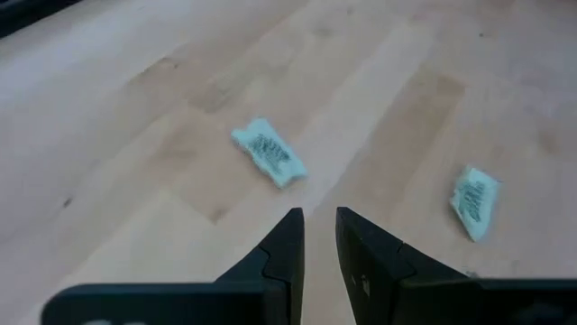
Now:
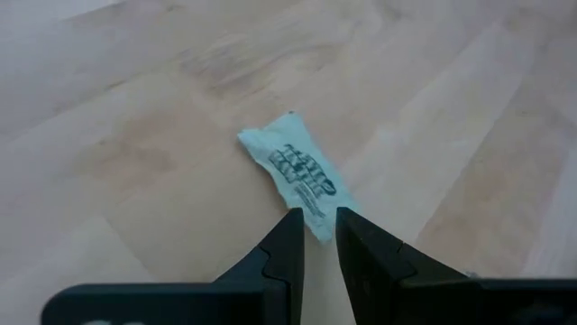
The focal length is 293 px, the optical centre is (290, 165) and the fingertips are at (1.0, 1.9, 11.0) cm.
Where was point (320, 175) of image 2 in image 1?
[279, 150]
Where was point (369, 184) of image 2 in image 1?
[309, 151]
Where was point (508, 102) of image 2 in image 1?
[408, 79]
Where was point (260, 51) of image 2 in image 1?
[236, 79]
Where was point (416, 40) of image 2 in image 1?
[340, 49]
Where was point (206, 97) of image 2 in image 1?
[208, 116]
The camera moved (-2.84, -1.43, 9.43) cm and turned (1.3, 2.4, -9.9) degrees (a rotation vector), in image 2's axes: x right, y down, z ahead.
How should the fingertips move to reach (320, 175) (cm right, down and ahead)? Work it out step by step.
Match in image 1: (279, 150)
Lens distortion: small
With the camera's turn undone = (279, 150) rotated by (-1.3, -2.4, 9.9) degrees = (269, 154)
Shift in x = 269 - 320 = -51 px
Pixels from centre = 269 - 290 = -21 px
Depth = (focal length * move right - pixels from centre * move ahead) / shift = (293 * (-2.84) - (-21) * 9.43) / (-51) = (-832.12 - (-198.03)) / (-51) = -634.09 / (-51) = 12.4 cm
Right of the camera = (x - centre x) * depth / focal length = (320 - 290) * 12.4 / 293 = 1.3 cm
Down from the camera = (y - centre y) * depth / focal length = (175 - 165) * 12.4 / 293 = 0.4 cm
From the fingertips = (right, down, depth) - fingertips = (1.3, 0.4, 12.4) - (1.0, 1.9, 11.0) = (0.3, -1.5, 1.4) cm
Is that point where the fingertips would close? no
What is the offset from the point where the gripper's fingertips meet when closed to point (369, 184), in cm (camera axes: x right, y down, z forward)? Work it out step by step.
Match in image 1: (309, 151)
Lens distortion: small
With the camera's turn undone = (309, 151) rotated by (-1.3, -2.4, 9.9) degrees = (298, 160)
Shift in x = 298 - 369 = -71 px
Pixels from centre = 298 - 290 = 8 px
Depth = (focal length * move right - pixels from centre * move ahead) / shift = (293 * (-2.84) - 8 * 9.43) / (-71) = (-832.12 - 75.44) / (-71) = -907.56 / (-71) = 12.8 cm
Right of the camera = (x - centre x) * depth / focal length = (369 - 290) * 12.8 / 293 = 3.5 cm
Down from the camera = (y - centre y) * depth / focal length = (184 - 165) * 12.8 / 293 = 0.8 cm
From the fingertips = (right, down, depth) - fingertips = (3.5, 0.8, 12.8) - (1.0, 1.9, 11.0) = (2.5, -1.1, 1.8) cm
Is that point where the fingertips would close? no
